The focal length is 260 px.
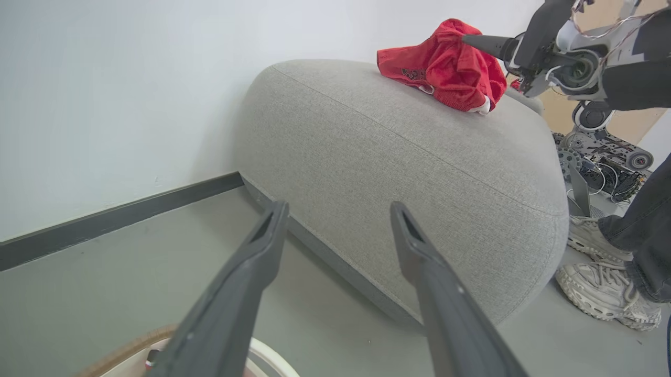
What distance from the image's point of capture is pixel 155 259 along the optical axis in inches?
16.56

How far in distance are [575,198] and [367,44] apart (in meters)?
1.209

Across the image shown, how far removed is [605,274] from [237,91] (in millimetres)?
987

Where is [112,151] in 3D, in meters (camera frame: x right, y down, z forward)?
(-0.350, -0.076, 0.379)

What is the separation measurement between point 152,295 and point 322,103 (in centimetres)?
38.8

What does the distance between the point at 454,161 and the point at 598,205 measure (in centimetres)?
153.5

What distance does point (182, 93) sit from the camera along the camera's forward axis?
0.409 meters

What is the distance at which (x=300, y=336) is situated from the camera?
40.8 centimetres

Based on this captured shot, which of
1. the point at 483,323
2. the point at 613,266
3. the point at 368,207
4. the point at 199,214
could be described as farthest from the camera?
the point at 613,266

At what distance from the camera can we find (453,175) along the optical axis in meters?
0.300

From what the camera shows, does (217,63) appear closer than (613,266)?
Yes

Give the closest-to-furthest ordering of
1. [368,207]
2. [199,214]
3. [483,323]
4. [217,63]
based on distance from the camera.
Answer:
[483,323], [368,207], [217,63], [199,214]

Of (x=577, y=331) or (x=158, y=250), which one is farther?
(x=577, y=331)

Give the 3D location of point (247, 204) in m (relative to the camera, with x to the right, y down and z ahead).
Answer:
(-0.212, 0.011, 0.591)

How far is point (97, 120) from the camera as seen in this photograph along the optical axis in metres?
0.340

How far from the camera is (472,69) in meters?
0.348

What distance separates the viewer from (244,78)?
18.72 inches

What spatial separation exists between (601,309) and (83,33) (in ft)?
3.695

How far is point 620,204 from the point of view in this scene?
4.462 ft

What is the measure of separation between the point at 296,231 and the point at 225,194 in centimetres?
24.1

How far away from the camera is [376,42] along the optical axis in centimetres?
69.3

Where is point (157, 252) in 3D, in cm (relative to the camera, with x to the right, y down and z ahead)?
(-31.5, 9.2, 43.1)

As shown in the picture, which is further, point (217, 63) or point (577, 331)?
point (577, 331)
